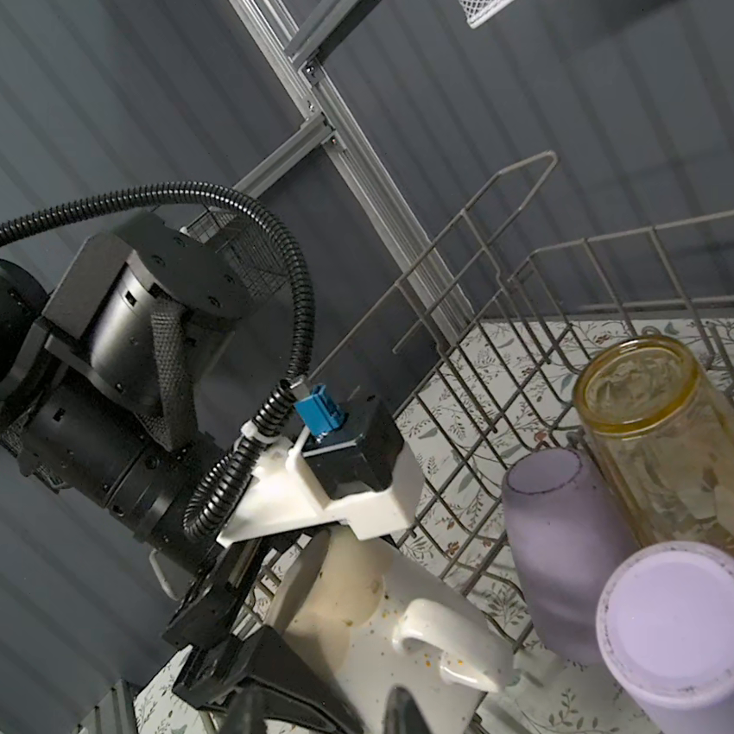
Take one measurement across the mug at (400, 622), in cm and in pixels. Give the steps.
True size ~ 6.6 cm
Opposite edges: (341, 691), (438, 579)
Apparent size = sqrt((438 - 341)**2 + (691 - 579)**2) = 148 px
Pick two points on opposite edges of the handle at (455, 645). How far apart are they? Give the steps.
True size ~ 5.4 cm
Opposite edges: (395, 626), (512, 664)
Apparent size = sqrt((512 - 395)**2 + (664 - 626)**2) = 123 px
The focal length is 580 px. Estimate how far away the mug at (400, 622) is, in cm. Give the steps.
Distance = focal length * true size / apparent size = 580 * 6.6 / 148 = 25.9 cm
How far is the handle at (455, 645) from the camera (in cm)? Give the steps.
Distance = focal length * true size / apparent size = 580 * 5.4 / 123 = 25.5 cm
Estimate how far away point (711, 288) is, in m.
0.61
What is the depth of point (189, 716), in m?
0.65
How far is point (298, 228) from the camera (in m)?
0.88
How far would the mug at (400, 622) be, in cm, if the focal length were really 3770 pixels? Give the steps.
Distance = focal length * true size / apparent size = 3770 * 6.6 / 148 = 168.1 cm
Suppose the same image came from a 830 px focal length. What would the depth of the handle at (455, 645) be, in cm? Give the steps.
Distance = focal length * true size / apparent size = 830 * 5.4 / 123 = 36.4 cm
